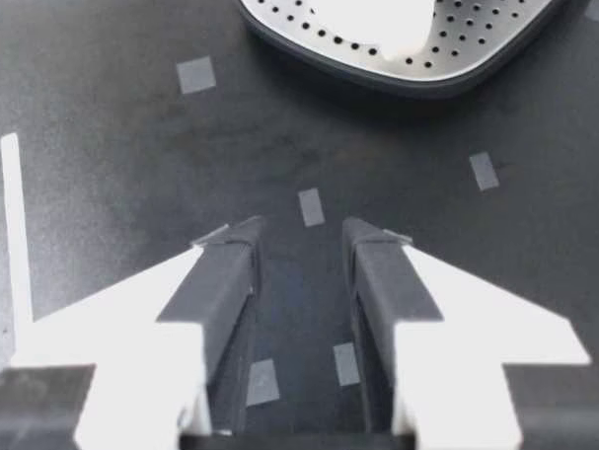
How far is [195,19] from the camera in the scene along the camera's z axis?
35.8cm

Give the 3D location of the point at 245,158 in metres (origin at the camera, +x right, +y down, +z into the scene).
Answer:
(-0.029, -0.035, 0.334)

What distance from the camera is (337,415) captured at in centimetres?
29.5

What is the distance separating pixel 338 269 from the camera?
1.030 feet

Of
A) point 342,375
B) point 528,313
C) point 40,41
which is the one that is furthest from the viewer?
point 40,41

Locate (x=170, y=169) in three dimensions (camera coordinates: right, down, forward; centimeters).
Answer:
(-6.9, -3.0, 33.5)

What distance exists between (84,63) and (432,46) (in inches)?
7.57

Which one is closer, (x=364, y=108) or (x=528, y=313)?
(x=528, y=313)

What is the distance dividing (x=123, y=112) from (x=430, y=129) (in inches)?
6.54

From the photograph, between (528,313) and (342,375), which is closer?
(528,313)

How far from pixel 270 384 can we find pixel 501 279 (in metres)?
0.123

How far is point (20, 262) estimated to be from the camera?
32.6 centimetres

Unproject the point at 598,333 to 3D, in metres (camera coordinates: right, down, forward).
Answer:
(0.142, 0.051, 0.296)

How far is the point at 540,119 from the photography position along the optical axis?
327 mm

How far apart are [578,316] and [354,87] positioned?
16.2 cm

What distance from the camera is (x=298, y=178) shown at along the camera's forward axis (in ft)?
1.078

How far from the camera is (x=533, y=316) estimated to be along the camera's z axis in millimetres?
72

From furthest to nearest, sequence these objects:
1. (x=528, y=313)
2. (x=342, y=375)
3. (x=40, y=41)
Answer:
(x=40, y=41), (x=342, y=375), (x=528, y=313)

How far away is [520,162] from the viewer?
1.054 feet

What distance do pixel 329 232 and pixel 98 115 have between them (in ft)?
0.470

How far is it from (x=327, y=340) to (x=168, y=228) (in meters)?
0.100

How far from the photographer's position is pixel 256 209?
32.6 cm

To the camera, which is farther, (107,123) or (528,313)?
(107,123)
